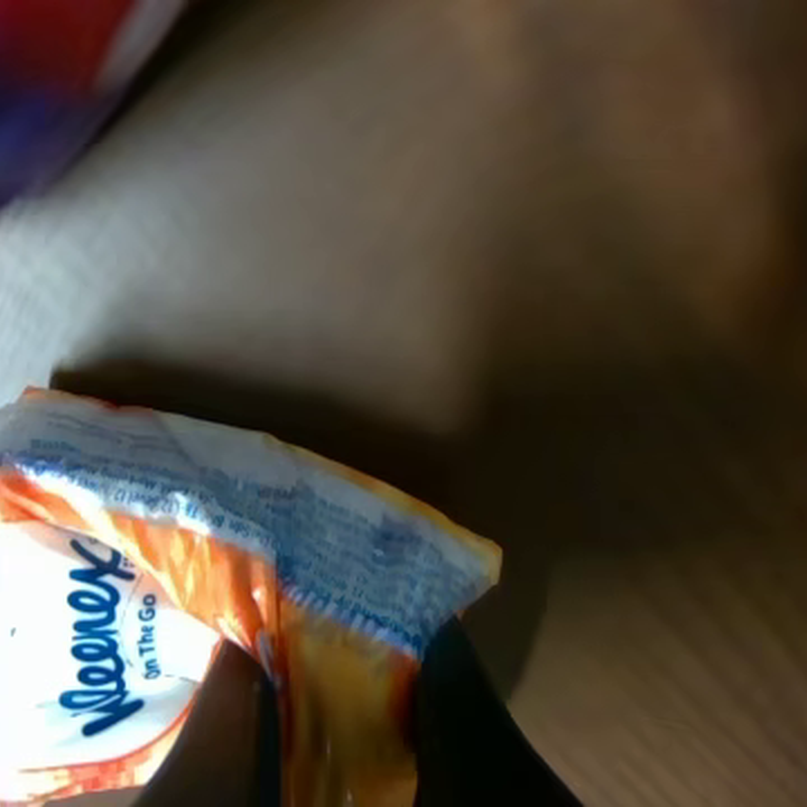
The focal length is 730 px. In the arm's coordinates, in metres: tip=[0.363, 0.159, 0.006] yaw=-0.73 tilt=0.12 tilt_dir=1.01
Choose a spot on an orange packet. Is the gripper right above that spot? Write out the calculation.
Orange packet: pixel (258, 550)
Where the gripper would land: (327, 593)
Gap right in the image ~ -0.007 m
Gap up in the image ~ 0.022 m
Image right, in the arm's axes = (cos(yaw), sin(yaw)) = (cos(-0.73), sin(-0.73)) = (0.745, -0.667)
Image up, in the arm's axes = (-sin(yaw), cos(yaw)) = (0.667, 0.745)
Move = gap right * image right + gap up * image up = -0.007 * (0.745, -0.667) + 0.022 * (0.667, 0.745) = (0.009, 0.021) m
Goal = tip + move = (0.363, 0.159) + (0.009, 0.021) = (0.372, 0.180) m
Distance to move = sqrt(0.009**2 + 0.021**2) = 0.023 m
Lined up (within 0.02 m)? 0.023 >= 0.02, so no
